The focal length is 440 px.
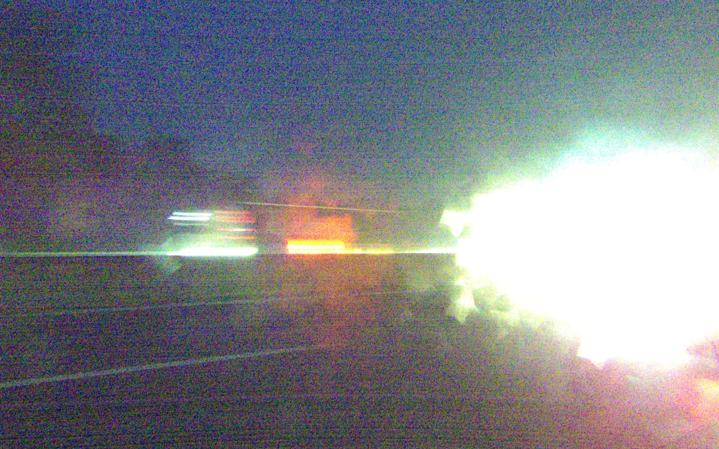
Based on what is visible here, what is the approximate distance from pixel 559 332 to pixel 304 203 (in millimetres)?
27219

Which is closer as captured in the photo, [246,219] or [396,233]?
[246,219]

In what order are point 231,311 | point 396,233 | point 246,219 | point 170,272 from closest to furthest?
1. point 231,311
2. point 170,272
3. point 246,219
4. point 396,233

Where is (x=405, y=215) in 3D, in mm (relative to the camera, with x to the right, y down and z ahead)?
(3920, -710, 37284)

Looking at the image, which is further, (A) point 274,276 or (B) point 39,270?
(A) point 274,276

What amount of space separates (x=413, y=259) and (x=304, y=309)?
5186 millimetres

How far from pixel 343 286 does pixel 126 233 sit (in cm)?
4602

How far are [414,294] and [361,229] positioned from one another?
25012 millimetres

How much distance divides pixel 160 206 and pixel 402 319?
5423 cm

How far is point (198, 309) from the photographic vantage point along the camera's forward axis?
780 cm

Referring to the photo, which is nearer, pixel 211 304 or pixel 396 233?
pixel 211 304

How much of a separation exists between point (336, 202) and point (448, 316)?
87.0 ft

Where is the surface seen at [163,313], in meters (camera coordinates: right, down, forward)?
(-3.33, 1.45, 7.60)

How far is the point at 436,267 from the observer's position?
12.9 metres

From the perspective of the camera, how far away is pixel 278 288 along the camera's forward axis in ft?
33.9

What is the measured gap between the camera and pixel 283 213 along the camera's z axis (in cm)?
3156

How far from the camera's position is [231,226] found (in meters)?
30.0

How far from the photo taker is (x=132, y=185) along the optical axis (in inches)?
1972

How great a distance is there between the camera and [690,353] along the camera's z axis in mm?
5586

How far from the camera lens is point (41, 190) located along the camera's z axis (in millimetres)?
41535

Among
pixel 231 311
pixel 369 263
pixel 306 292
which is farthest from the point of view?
pixel 369 263

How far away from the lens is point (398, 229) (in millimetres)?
36423

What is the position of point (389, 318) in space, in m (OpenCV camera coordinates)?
(0.51, 1.53, 7.46)
